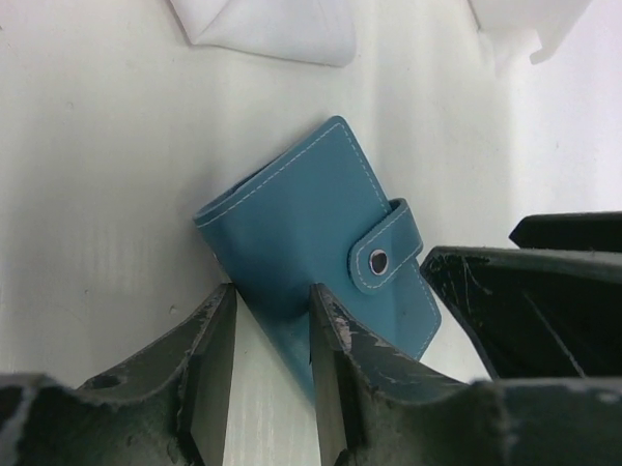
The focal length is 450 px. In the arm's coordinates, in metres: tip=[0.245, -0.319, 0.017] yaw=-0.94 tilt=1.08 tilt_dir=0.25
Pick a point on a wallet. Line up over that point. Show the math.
Wallet: pixel (304, 227)
Going straight down, the gripper lands at: (270, 294)
Error right in the picture ~ 0.009 m
Error up in the picture ~ 0.023 m
Picture right, in the arm's axes = (cos(yaw), sin(yaw)) = (cos(-0.94), sin(-0.94)) = (0.590, -0.808)
Picture up, in the arm's axes = (-sin(yaw), cos(yaw)) = (0.808, 0.590)
Move = error right * picture right + error up * picture up = 0.009 * (0.590, -0.808) + 0.023 * (0.808, 0.590) = (0.024, 0.006) m
Goal = tip + move = (0.245, -0.319) + (0.024, 0.006) = (0.269, -0.313) m
Distance to move = sqrt(0.024**2 + 0.006**2) = 0.025 m
Lined up already (within 0.02 m)? 0.025 >= 0.02, so no
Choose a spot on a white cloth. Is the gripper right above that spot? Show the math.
White cloth: pixel (289, 24)
Going straight down, the gripper lands at: (270, 294)
Error right in the picture ~ 0.010 m
Error up in the picture ~ 0.099 m
Picture right, in the arm's axes = (cos(yaw), sin(yaw)) = (cos(-0.94), sin(-0.94)) = (0.590, -0.808)
Picture up, in the arm's axes = (-sin(yaw), cos(yaw)) = (0.808, 0.590)
Move = error right * picture right + error up * picture up = 0.010 * (0.590, -0.808) + 0.099 * (0.808, 0.590) = (0.086, 0.050) m
Goal = tip + move = (0.245, -0.319) + (0.086, 0.050) = (0.331, -0.269) m
Distance to move = sqrt(0.086**2 + 0.050**2) = 0.099 m
Lined up (within 0.02 m)? 0.099 >= 0.02, so no
